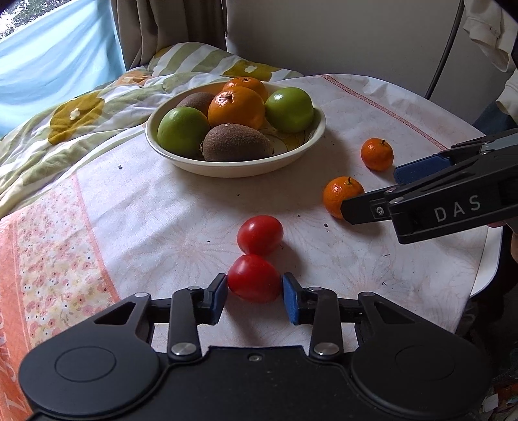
So how far away from us is the smaller green fruit @ [184, 127] in this picture in m?
Answer: 0.203
How wide does the hand have to open to take the red tomato @ [252, 278] in m?
Answer: 0.034
Find the distance between the small orange fruit @ [340, 189] and the smaller green fruit @ [184, 127]. (Unit: m)
Answer: 0.147
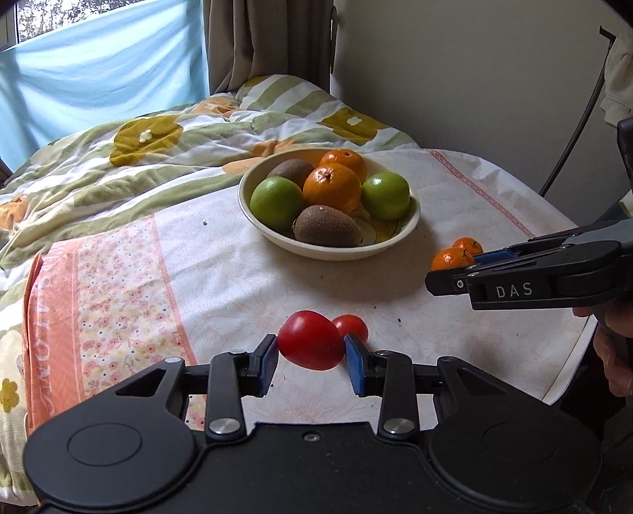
So how far away from us is the smaller green fruit @ [385, 199] in this picture in m?
Answer: 0.291
Find the distance between the blue cloth @ [137, 59] and the smaller green fruit @ [385, 199]. (Unit: m)
Answer: 1.391
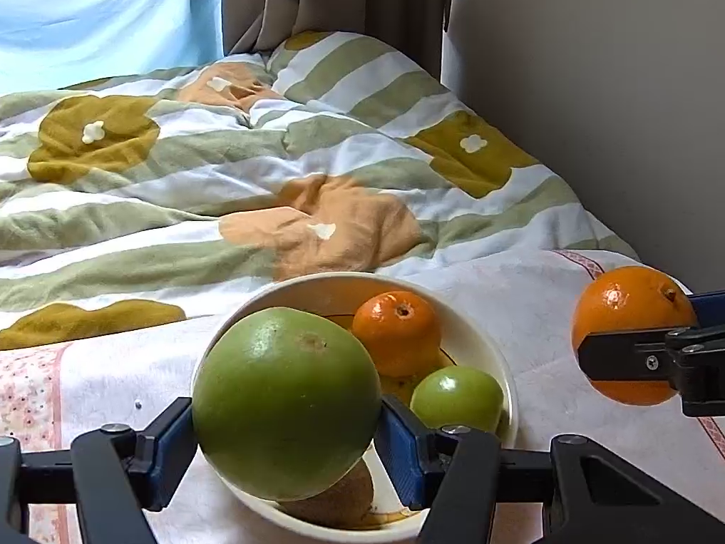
So how far away from us is the smaller green fruit @ [451, 396] in this picture in m?
Answer: 0.279
Find the distance between the smaller green fruit @ [451, 396] and the brown kiwi @ [340, 508]. (Unit: m)
Answer: 0.087
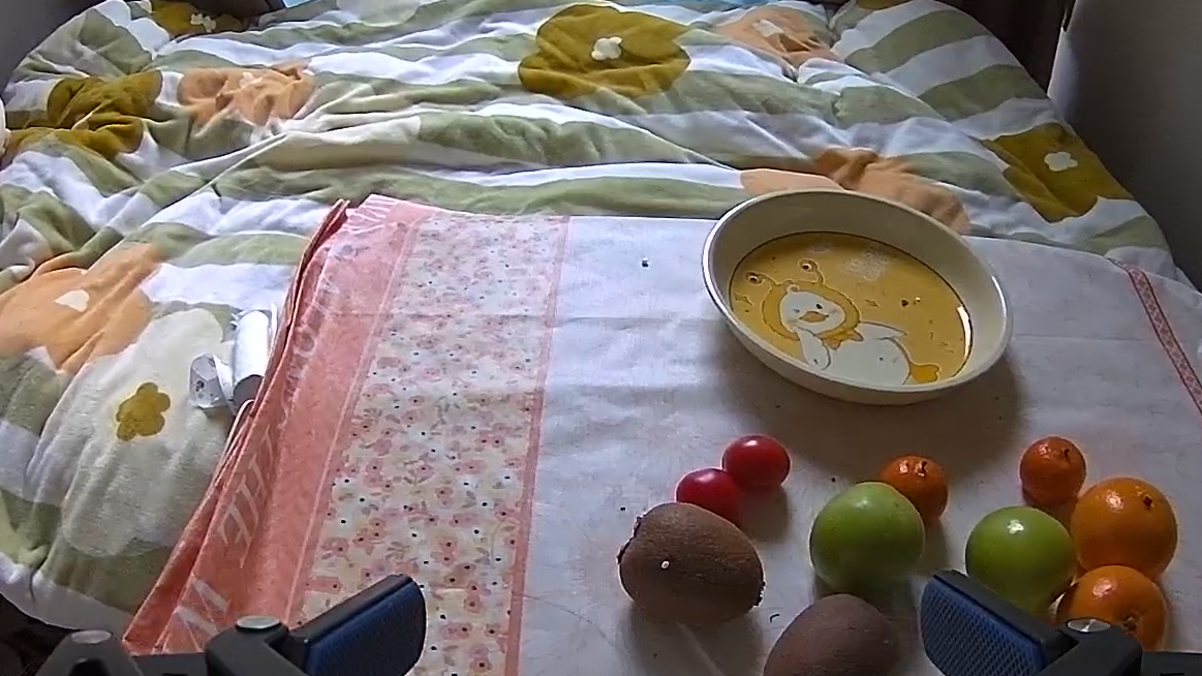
So how far away from us is the green fruit @ [870, 530] in this picture in m?
Answer: 0.329
Find the distance between the orange @ [1123, 521] and the patterned quilt @ [32, 432]. (Unit: m)
Answer: 0.912
